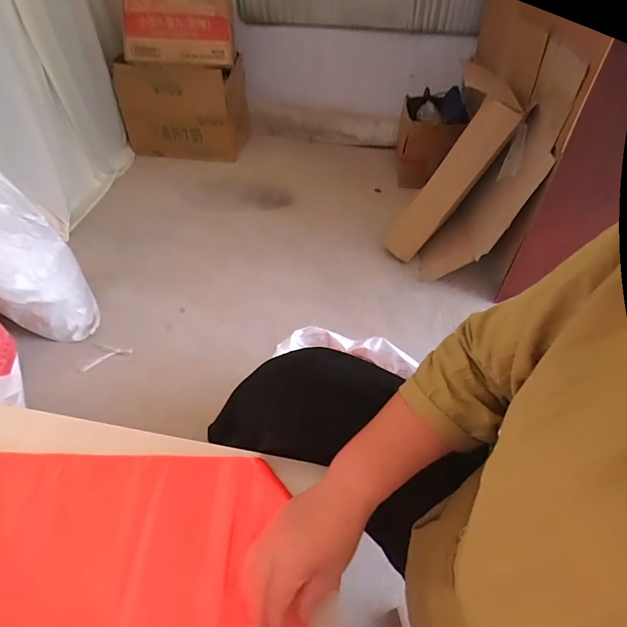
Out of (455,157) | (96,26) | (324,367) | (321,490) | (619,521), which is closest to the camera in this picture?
(619,521)

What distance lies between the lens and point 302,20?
144.5 cm

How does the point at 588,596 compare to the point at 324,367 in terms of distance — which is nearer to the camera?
the point at 588,596

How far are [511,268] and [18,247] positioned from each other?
4.281ft

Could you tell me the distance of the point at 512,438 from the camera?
32.4 cm

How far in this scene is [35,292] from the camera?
1.063 meters

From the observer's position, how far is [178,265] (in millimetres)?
1335

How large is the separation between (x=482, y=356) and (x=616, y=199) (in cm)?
88.4

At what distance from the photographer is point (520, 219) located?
1103 mm

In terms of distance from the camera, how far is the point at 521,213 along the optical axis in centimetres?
109.6

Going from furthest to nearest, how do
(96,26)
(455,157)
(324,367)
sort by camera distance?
(96,26) > (455,157) > (324,367)

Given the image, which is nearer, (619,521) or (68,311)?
(619,521)

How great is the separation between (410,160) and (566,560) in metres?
1.639

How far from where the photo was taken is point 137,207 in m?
1.546

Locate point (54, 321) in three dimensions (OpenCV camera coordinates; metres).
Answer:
(-0.723, 0.023, 1.136)

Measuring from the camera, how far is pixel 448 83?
1575mm

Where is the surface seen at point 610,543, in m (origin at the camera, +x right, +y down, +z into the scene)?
(0.169, 0.131, 0.231)

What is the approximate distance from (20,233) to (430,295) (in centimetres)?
117.8

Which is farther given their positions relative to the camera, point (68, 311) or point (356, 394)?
point (68, 311)

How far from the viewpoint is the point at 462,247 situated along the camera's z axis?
50.92 inches

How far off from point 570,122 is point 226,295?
103.4 cm

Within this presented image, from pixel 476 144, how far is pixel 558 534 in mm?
1084

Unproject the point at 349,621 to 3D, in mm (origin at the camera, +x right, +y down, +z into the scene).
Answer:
(64, 549, 725)
